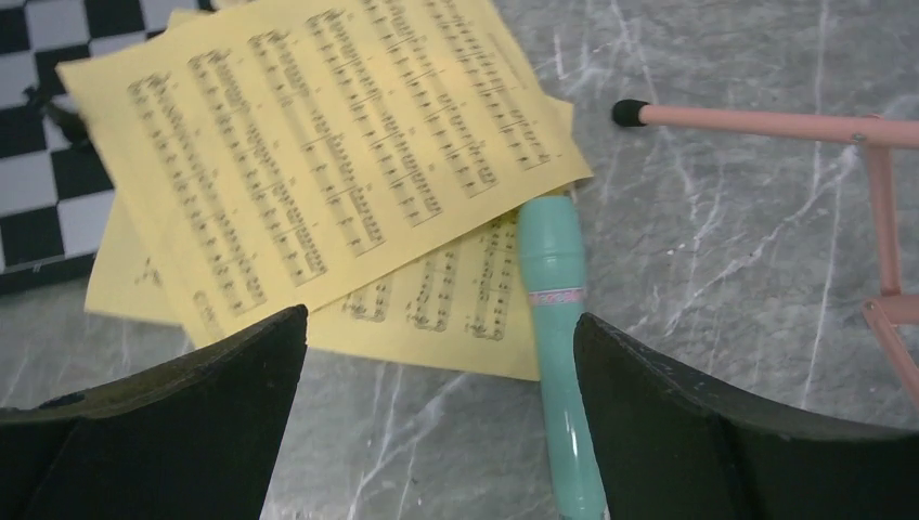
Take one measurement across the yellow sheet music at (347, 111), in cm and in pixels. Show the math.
Physical size ~ 27.2 cm
Edge pixels: (130, 215), (492, 43)
Apparent size = sqrt((492 - 130)**2 + (215 - 43)**2) = 401 px
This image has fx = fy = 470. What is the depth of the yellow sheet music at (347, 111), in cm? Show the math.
Distance from the camera = focal length * physical size / apparent size = 470 * 27.2 / 401 = 31.9 cm
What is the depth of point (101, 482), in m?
0.064
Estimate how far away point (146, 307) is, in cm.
28.9
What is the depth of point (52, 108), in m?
0.290
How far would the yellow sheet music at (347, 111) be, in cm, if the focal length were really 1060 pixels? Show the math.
Distance from the camera = focal length * physical size / apparent size = 1060 * 27.2 / 401 = 71.9 cm
